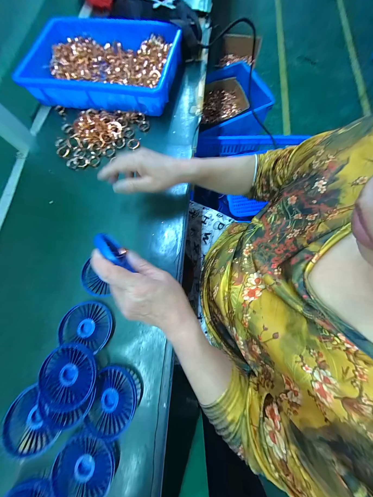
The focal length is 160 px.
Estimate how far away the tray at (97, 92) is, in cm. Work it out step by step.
Opposite edges: (21, 62), (175, 77)
Real size ≈ 38.1 cm
Size in pixels = sqrt((175 - 21)^2 + (77 - 62)^2) = 155 px
Distance = focal length * real size / size in pixels = 160 * 38.1 / 155 = 39.3 cm
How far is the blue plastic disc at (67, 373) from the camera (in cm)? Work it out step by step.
Opposite edges: (67, 344), (67, 412)
Real size ≈ 10.8 cm
Size in pixels = 412 - 344 = 68 px
Distance = focal length * real size / size in pixels = 160 * 10.8 / 68 = 25.4 cm
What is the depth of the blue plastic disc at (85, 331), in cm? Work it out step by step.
Opposite edges: (58, 328), (113, 327)
Real size ≈ 9.6 cm
Size in pixels = sqrt((113 - 58)^2 + (328 - 327)^2) = 55 px
Distance = focal length * real size / size in pixels = 160 * 9.6 / 55 = 27.9 cm
